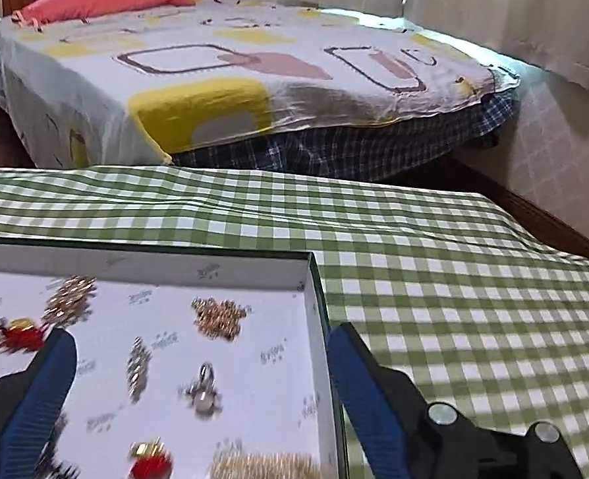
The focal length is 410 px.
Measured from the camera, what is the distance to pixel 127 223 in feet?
1.142

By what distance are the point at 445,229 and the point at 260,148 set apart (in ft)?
0.987

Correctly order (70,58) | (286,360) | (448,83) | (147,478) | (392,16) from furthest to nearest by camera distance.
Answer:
(392,16) → (448,83) → (70,58) → (286,360) → (147,478)

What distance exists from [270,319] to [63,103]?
60.4 centimetres

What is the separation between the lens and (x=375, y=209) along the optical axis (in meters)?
0.475

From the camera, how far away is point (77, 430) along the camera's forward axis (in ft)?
0.630

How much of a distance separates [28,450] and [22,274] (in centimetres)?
27.7

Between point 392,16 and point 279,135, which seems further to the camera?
point 392,16

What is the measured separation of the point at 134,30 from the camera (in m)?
1.033

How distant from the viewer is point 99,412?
20.5 centimetres

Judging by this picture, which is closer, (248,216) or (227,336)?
(227,336)

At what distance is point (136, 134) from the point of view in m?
0.465

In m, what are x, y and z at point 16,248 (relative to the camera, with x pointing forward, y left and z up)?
(0.272, 0.223, -0.008)

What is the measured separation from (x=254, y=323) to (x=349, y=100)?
55.2 cm

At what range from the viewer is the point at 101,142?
525mm

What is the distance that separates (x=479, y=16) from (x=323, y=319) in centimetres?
148.9

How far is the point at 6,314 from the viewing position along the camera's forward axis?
246mm

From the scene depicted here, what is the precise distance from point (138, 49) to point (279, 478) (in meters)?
0.820

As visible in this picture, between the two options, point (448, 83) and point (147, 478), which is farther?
point (448, 83)

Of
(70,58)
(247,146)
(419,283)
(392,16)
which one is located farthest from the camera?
(392,16)

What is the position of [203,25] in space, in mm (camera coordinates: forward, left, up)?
(1101, 250, 660)

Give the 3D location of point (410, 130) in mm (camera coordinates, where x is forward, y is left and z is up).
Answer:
(907, -283, 248)

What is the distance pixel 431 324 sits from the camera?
308 mm
